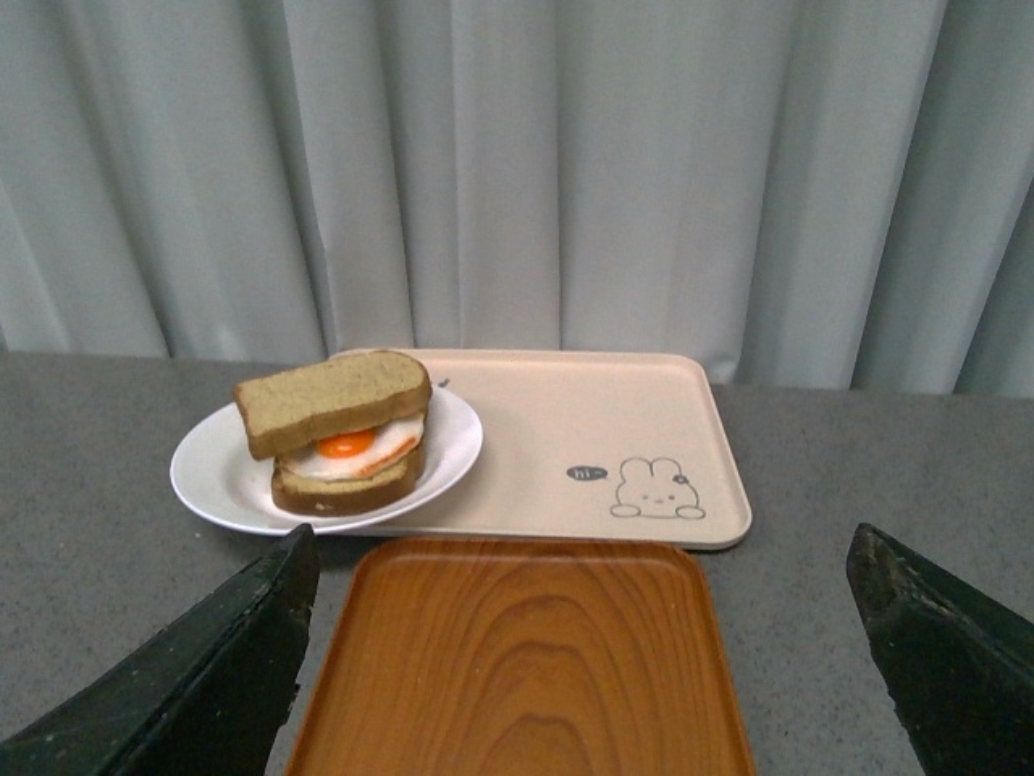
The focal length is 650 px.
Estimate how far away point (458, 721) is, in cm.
33.2
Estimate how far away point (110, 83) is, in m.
0.565
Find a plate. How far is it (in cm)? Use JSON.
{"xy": [220, 484], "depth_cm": 46.8}
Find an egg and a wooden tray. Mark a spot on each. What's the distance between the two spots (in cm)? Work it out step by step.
Egg: at (346, 456), depth ≈ 46.6 cm
Wooden tray: at (487, 655), depth ≈ 36.6 cm
Offset across the image ≈ 14.9 cm
Depth offset = 46.6 - 36.6 = 10.0 cm
Straight-line distance = √(offset across the image² + depth offset²) = √(14.9² + 10.0²) = 17.9 cm
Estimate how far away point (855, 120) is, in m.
0.505
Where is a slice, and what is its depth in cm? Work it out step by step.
Position in the image: (296, 493)
Opposite edges: (272, 493), (421, 474)
Size in the image = √((421 - 272)² + (493 - 474)²) = 150 px
True size ≈ 10.6 cm
Depth = focal length · true size / size in the image = 650 · 10.6 / 150 = 45.9 cm
